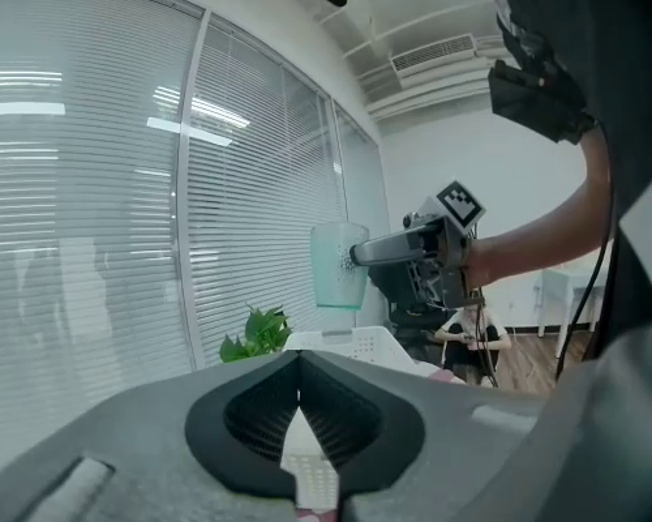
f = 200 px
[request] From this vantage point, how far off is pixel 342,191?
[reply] 1.391 metres.
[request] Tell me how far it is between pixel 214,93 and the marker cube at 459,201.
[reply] 0.930 metres.
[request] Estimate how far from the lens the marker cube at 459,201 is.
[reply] 0.222 metres.
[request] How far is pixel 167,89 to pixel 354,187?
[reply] 1.385 metres.
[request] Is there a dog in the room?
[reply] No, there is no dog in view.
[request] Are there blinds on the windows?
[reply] Yes, there are.
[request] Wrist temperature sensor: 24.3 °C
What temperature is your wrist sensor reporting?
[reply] My wrist sensor is reporting 24.3 °C.
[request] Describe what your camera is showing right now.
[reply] A person's arm holds a hand-held gripper with a black-and-white marker against a translucent pale green cup, in a room with glass panels, a green plant and a white basket, while dark gripper fingers show in the foreground.
